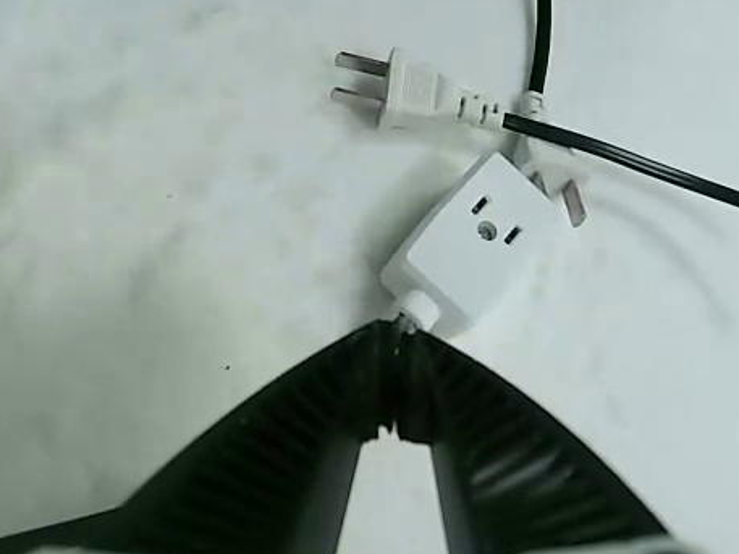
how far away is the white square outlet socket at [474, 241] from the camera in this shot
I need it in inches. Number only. 7.5
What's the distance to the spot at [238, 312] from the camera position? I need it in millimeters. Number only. 182
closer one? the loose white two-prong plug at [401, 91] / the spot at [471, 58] loose white two-prong plug at [401, 91]
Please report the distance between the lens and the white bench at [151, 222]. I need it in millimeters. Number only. 183
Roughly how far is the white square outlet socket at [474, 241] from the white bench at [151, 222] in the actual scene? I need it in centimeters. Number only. 8.1
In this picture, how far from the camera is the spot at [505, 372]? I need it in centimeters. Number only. 20.1
